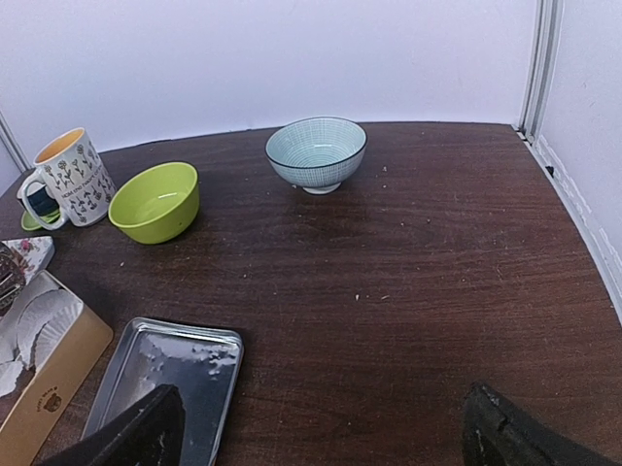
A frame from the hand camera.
Moving the green bowl at (154, 206) away from the photo's centre by pulling: which side is the puller on, left or right? -> left
Would the centre of the photo get closer to the green bowl at (154, 206) if the green bowl at (154, 206) were nudged slightly leftward? -> no
